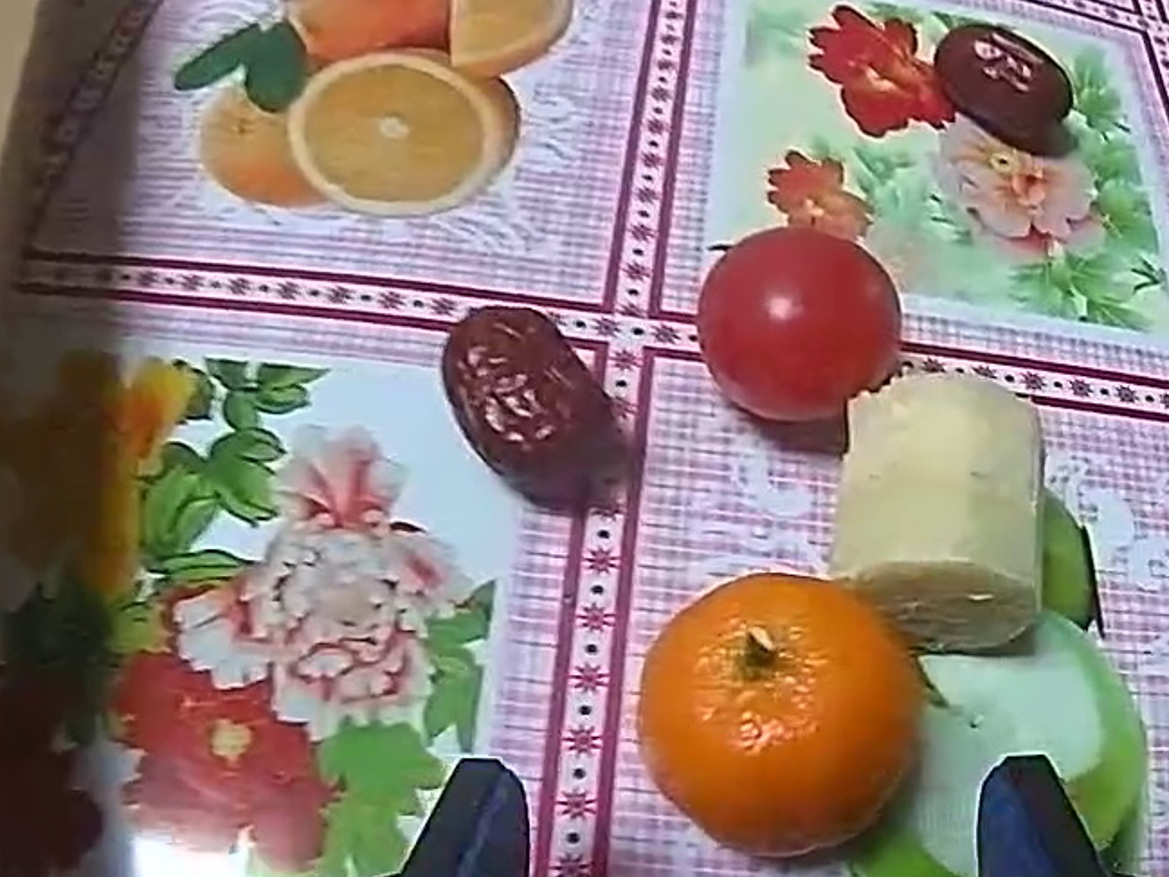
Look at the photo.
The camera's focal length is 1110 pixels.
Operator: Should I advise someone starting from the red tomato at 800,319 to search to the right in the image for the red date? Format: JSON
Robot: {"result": "no"}
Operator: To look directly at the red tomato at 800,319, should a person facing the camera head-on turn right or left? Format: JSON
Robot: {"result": "left"}
